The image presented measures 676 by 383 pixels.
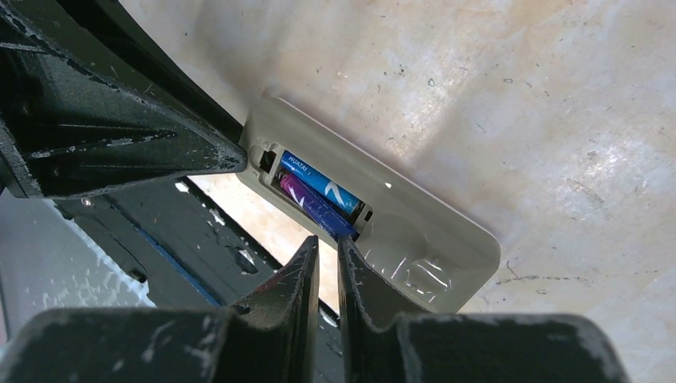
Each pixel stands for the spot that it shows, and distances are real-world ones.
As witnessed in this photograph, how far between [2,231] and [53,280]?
0.08m

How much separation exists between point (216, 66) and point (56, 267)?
28.4cm

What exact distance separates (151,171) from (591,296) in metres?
0.20

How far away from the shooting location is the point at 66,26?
0.332 feet

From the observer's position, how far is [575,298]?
14.5cm

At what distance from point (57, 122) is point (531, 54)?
6.88 inches

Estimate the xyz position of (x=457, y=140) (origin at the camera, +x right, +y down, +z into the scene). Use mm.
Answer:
(50, -22, 145)

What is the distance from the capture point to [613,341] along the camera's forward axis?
0.472ft

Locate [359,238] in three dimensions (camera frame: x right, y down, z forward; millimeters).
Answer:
(9, 20, 154)

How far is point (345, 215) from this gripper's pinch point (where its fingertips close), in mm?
15

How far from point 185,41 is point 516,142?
17.5 cm

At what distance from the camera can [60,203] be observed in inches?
11.18

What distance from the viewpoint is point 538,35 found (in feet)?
0.40

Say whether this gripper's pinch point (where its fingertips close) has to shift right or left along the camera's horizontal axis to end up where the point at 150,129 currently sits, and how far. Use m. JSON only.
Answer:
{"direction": "left", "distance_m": 0.071}

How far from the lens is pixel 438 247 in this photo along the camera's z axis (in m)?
0.14

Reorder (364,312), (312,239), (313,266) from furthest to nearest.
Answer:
(312,239) > (313,266) > (364,312)

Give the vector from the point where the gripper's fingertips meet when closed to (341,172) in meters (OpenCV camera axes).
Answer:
(0.005, -0.030, 0.001)

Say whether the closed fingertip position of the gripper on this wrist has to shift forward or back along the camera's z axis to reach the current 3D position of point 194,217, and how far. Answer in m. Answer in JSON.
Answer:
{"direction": "forward", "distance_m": 0.080}

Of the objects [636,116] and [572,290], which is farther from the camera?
[572,290]

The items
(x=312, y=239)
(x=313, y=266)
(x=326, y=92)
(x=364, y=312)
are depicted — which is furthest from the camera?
(x=326, y=92)

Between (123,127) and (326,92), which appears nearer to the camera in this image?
(123,127)

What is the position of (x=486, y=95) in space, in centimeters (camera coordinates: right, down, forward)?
(5.8, -3.9, 13.5)

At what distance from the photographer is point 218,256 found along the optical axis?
23.0cm

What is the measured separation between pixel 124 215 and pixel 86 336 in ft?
0.86

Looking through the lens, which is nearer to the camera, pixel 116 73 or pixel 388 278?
pixel 116 73

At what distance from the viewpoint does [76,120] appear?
12.6 centimetres

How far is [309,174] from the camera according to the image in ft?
0.51
